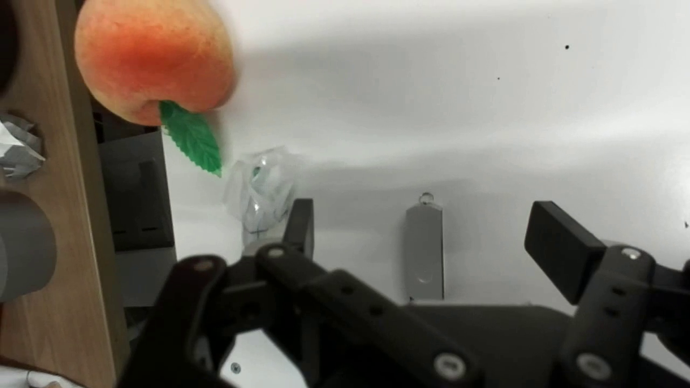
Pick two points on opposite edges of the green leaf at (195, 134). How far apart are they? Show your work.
Actual span ~ 2.0 cm
Edge pixels: (178, 147), (208, 126)
Apparent span = sqrt((208 - 178)**2 + (147 - 126)**2) = 37 px
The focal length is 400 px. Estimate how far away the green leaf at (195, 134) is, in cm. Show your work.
Depth = focal length * actual span / apparent span = 400 * 2.0 / 37 = 21.6 cm
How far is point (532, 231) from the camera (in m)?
0.158
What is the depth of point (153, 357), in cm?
7.7
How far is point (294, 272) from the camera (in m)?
0.104
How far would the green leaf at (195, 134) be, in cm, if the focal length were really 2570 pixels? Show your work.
Depth = focal length * actual span / apparent span = 2570 * 2.0 / 37 = 138.9 cm
